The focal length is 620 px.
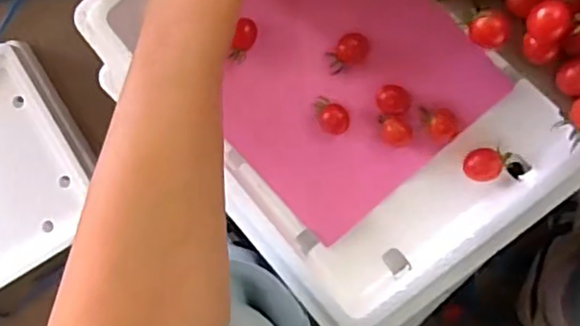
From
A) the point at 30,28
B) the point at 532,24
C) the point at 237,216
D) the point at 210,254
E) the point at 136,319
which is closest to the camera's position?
the point at 136,319

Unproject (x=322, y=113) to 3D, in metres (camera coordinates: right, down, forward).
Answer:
(0.025, -0.040, 0.502)

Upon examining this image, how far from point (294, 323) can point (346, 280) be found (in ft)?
0.220

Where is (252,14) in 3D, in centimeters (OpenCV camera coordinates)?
(-3.1, -12.2, 50.2)

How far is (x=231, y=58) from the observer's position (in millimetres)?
505

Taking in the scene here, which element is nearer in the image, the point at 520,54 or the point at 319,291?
the point at 520,54

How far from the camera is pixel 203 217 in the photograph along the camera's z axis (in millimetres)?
326

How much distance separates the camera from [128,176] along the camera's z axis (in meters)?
0.307

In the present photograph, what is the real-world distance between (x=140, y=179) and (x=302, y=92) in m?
0.236

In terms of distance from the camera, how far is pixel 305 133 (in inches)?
20.45

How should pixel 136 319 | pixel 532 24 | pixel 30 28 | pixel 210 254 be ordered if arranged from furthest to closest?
1. pixel 30 28
2. pixel 532 24
3. pixel 210 254
4. pixel 136 319

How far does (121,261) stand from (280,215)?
0.241 metres

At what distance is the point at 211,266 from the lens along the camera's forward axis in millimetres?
323

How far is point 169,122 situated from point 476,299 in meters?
0.600

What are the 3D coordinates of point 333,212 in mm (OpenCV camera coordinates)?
(34, 39, 524)

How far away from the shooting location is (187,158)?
0.319 m

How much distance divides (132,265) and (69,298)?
3.3 centimetres

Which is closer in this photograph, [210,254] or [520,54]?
[210,254]

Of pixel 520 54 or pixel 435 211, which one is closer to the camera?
pixel 520 54

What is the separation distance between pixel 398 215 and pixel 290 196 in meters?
0.088

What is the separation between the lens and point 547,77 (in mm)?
423

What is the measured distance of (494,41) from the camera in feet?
1.363

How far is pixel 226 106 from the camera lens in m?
0.513
